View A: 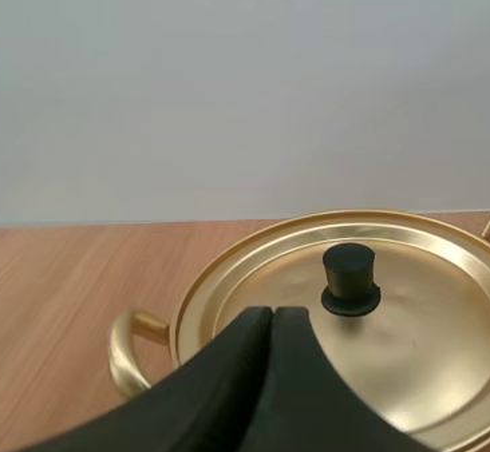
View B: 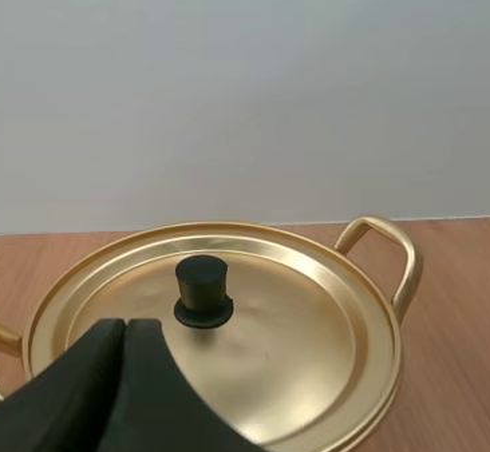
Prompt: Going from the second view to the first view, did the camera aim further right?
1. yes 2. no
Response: 2.

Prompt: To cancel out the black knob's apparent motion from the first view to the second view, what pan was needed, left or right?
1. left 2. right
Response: 1.

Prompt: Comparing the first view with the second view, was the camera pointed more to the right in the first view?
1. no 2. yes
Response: 1.

